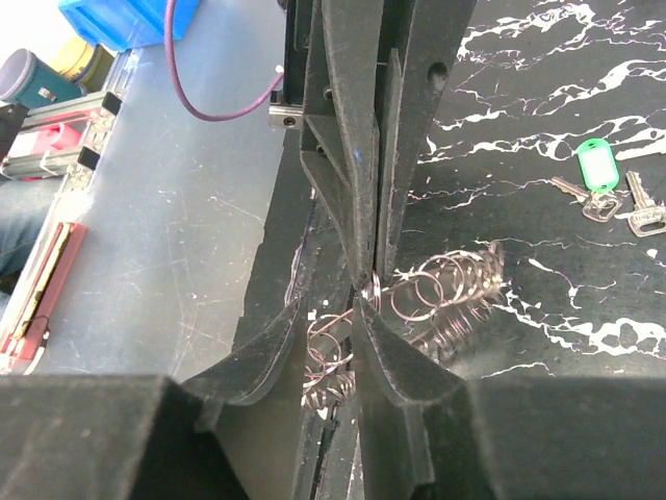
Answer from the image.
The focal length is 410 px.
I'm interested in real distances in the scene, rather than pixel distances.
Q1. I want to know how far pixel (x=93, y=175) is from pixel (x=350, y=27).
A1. 66.4 centimeters

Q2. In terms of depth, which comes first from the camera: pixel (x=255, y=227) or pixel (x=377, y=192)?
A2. pixel (x=377, y=192)

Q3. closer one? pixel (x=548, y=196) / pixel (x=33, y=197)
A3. pixel (x=548, y=196)

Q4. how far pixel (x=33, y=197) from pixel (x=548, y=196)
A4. 81.9 centimeters

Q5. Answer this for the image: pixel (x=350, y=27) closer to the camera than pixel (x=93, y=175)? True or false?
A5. true

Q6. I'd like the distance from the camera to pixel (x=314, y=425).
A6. 35.4 centimeters

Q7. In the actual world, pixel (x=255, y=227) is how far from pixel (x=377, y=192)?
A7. 32.3 centimeters

